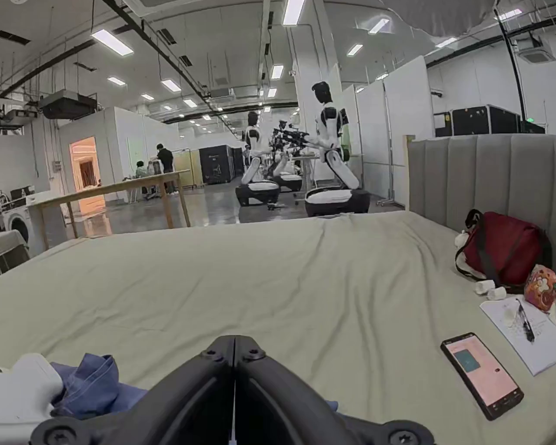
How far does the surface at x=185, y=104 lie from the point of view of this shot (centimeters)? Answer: Looks like 756.6 centimeters.
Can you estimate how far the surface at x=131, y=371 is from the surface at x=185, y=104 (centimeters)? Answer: About 897.8 centimeters, straight-line.
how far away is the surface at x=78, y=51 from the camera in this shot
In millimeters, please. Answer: 2937 millimeters, roughly.
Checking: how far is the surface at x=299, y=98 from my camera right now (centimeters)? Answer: It's about 571.4 centimeters away.
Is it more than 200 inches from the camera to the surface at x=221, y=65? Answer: Yes
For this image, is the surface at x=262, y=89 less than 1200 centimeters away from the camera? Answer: Yes
